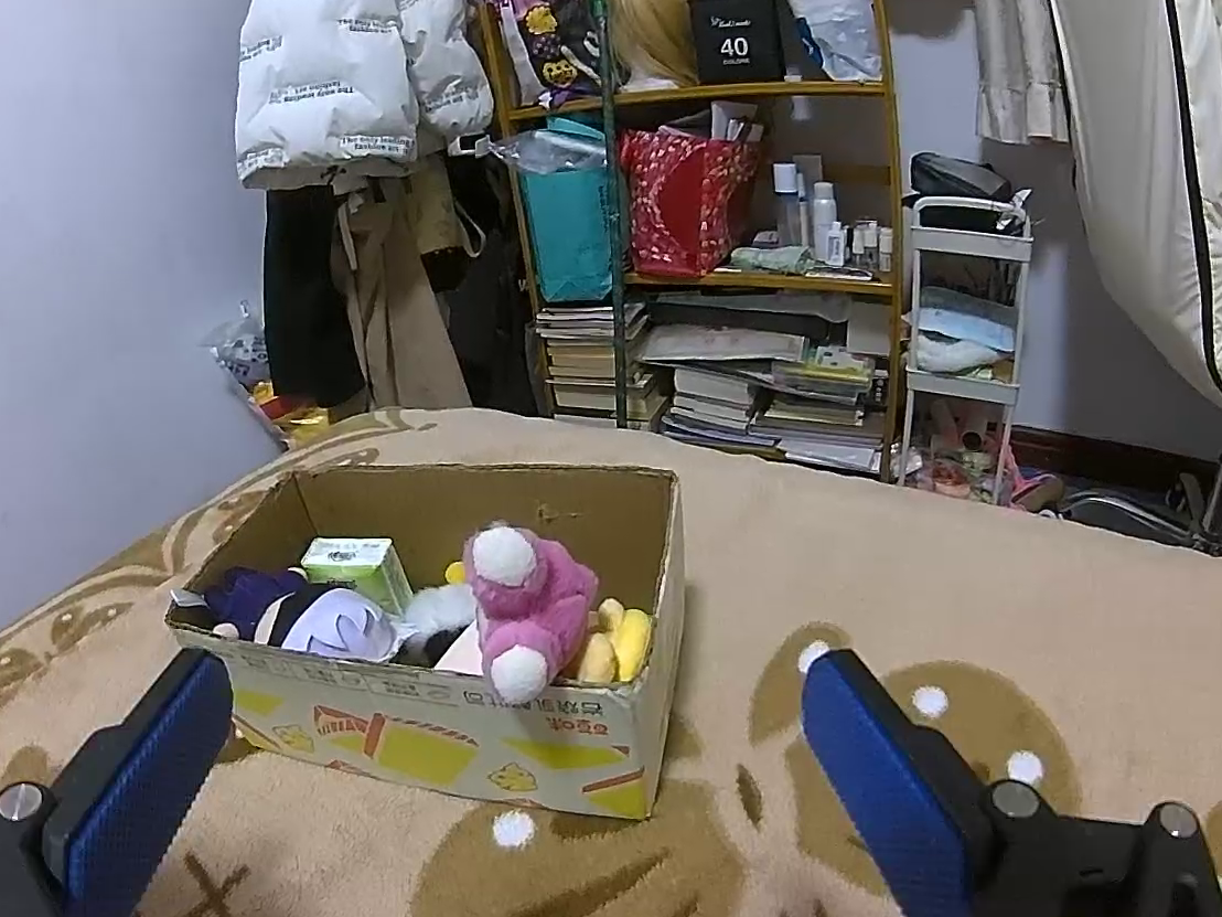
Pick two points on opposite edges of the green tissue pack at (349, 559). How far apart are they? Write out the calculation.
Physical size: about 6.8 cm
Opposite edges: (312, 541), (412, 590)
Size in pixels = sqrt((412 - 312)^2 + (590 - 541)^2) = 111 px
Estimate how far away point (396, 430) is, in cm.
75.0
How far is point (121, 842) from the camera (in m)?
0.065
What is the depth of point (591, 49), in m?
1.038
